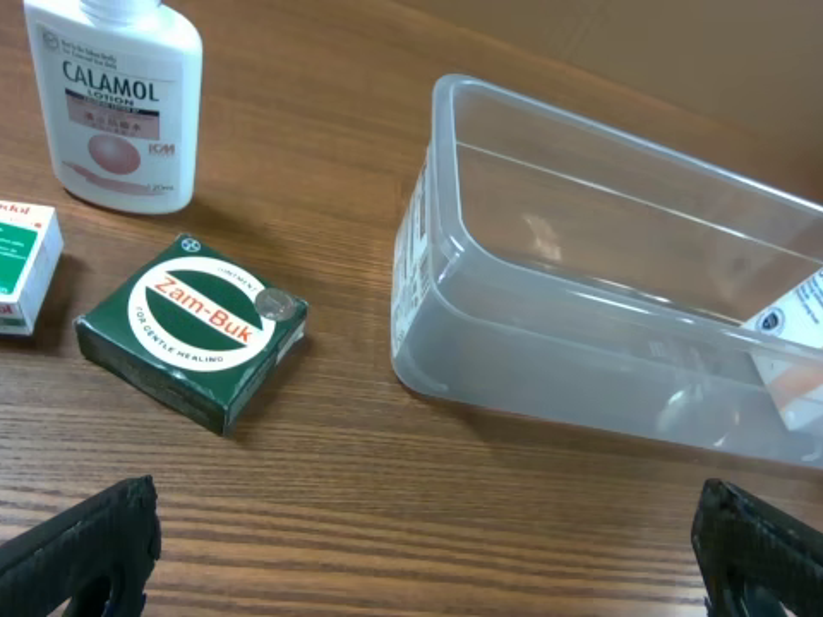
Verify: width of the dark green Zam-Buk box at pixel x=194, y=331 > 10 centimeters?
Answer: Nope
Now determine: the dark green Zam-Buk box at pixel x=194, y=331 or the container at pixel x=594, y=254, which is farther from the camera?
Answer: The container
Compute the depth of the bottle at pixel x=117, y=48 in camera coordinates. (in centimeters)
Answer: 20.7 centimeters
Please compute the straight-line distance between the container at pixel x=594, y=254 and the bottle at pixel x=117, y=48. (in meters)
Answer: 0.279 meters
